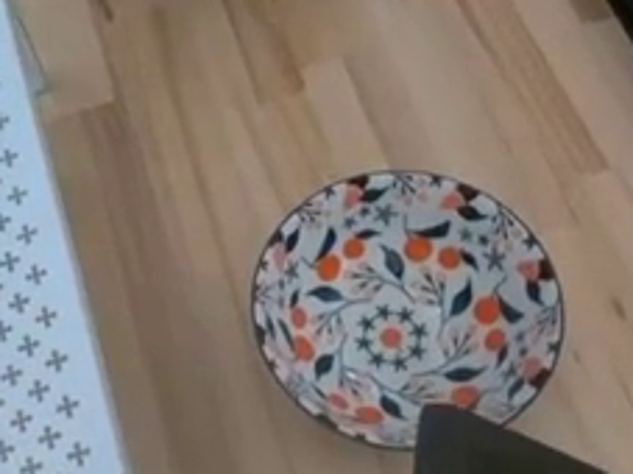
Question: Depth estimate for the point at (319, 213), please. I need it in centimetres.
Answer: 40.6

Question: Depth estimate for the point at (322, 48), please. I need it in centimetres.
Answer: 50.0

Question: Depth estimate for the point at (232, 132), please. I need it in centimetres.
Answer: 47.8

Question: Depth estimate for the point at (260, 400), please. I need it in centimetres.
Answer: 42.3

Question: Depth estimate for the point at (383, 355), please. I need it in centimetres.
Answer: 42.4

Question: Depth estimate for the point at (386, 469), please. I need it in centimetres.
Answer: 41.3

